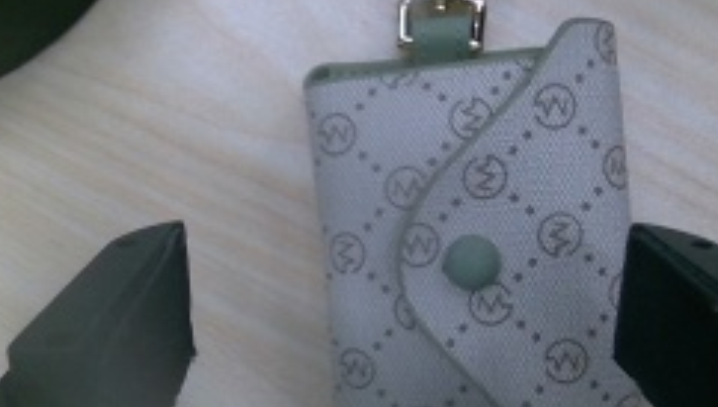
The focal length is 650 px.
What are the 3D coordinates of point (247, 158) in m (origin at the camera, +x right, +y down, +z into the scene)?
(-0.027, -0.011, 0.154)

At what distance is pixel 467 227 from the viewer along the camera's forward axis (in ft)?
0.403

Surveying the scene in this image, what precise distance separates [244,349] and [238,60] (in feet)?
0.227

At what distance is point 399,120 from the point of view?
13.0 cm

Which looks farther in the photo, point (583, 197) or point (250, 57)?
point (250, 57)

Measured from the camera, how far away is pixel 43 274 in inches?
6.29

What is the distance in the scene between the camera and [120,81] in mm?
156

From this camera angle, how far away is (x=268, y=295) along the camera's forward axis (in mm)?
155

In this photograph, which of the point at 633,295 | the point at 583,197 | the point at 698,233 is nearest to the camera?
the point at 633,295

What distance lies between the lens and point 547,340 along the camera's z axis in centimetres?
12.3

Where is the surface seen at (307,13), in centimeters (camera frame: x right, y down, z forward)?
(-1.2, -4.4, 15.1)

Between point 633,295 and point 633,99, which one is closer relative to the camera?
point 633,295

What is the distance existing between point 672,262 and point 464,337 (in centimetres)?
4.8

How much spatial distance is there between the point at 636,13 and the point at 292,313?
10.4cm

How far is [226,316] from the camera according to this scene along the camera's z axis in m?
0.156

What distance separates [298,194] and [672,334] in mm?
91

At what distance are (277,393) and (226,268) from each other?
0.107 ft

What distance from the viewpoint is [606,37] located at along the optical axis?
4.92 inches

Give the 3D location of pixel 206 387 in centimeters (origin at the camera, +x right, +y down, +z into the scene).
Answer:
(-3.8, 4.5, 15.7)

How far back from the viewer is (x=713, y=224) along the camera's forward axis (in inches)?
5.69

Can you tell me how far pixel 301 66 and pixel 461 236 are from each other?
0.058 m

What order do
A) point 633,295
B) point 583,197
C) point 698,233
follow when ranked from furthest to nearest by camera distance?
point 698,233, point 583,197, point 633,295
